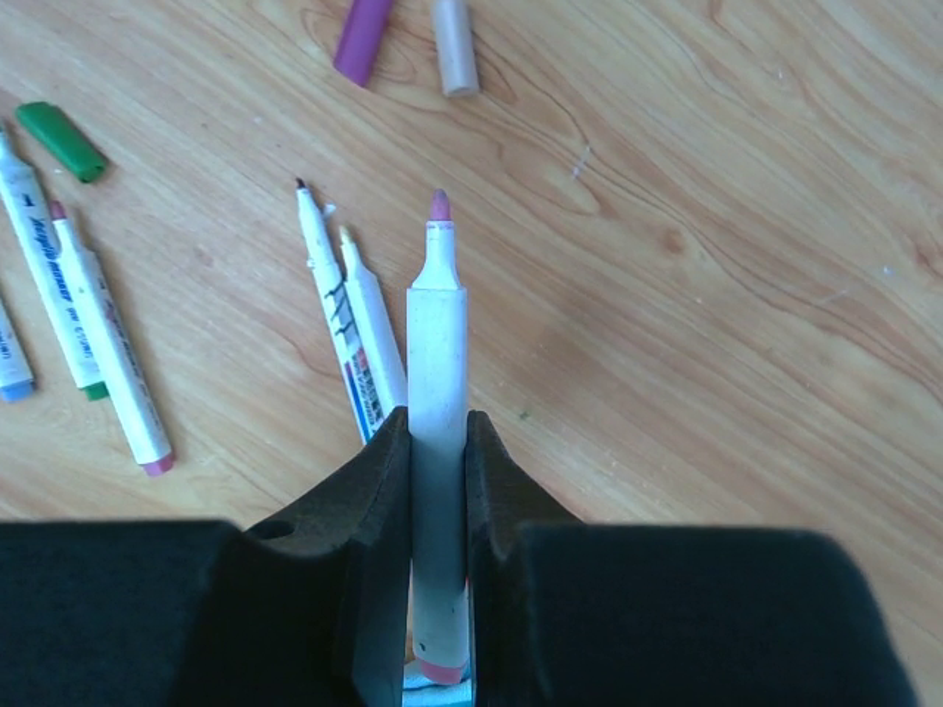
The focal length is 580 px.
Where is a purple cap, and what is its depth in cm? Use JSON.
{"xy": [364, 22], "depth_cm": 19.8}
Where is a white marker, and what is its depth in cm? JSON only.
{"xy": [109, 342], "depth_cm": 22.1}
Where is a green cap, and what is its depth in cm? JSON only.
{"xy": [47, 124], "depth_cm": 20.9}
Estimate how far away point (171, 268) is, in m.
0.226
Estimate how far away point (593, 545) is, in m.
0.033
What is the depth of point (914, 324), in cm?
22.3
